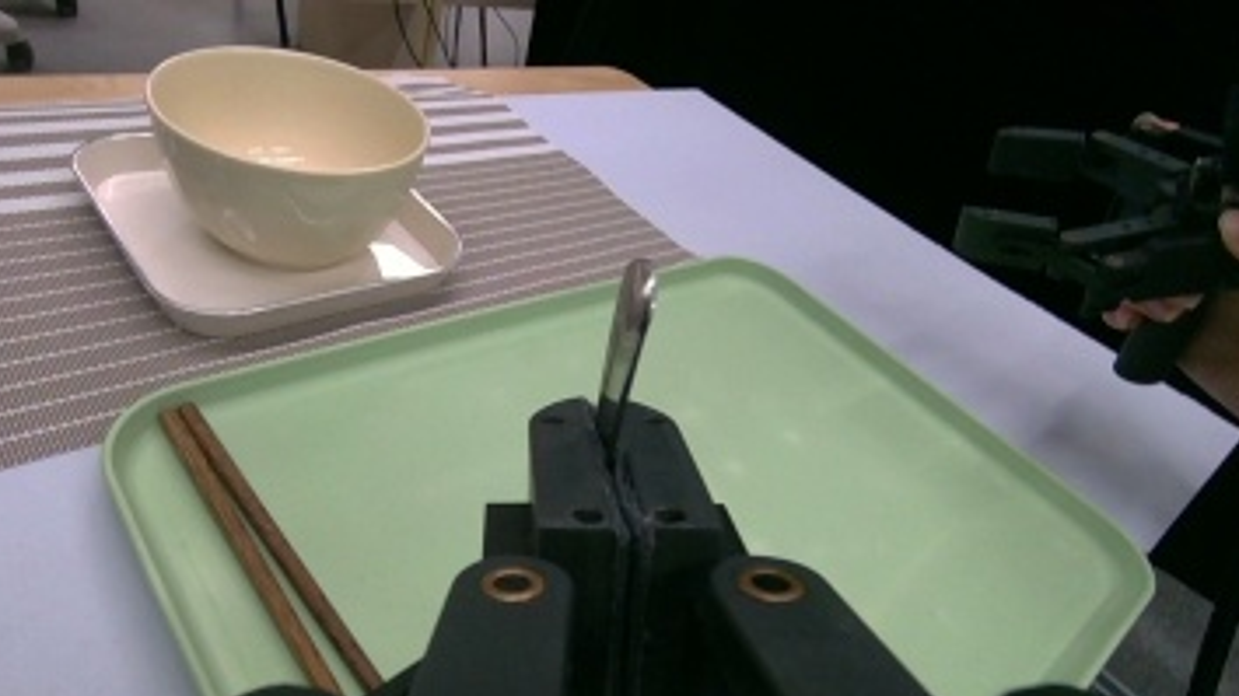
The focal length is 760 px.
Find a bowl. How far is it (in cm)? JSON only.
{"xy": [292, 141], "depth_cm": 38.2}
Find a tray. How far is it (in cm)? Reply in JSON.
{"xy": [201, 274], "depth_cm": 33.5}
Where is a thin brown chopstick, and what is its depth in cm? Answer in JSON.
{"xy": [204, 480], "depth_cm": 25.1}
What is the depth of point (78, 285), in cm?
31.5
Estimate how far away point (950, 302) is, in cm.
51.8
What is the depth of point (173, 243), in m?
0.347
